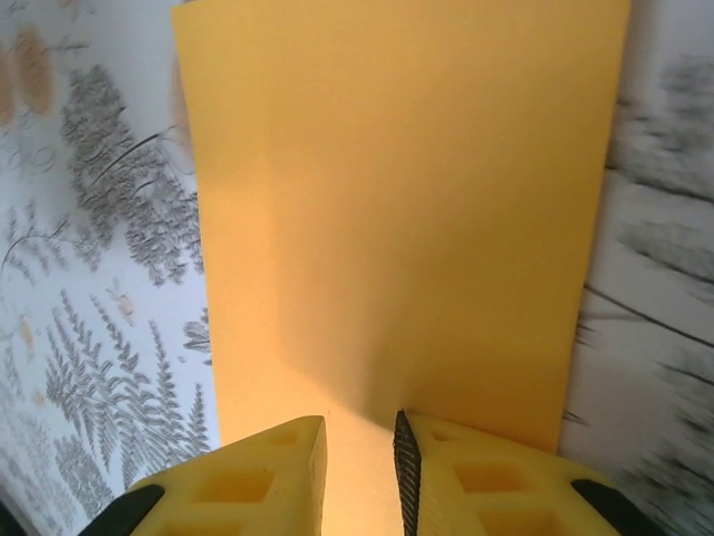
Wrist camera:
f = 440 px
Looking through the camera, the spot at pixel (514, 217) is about 6.9cm away.
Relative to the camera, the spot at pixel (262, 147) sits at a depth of 9.8cm.
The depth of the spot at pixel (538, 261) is 6.9cm.
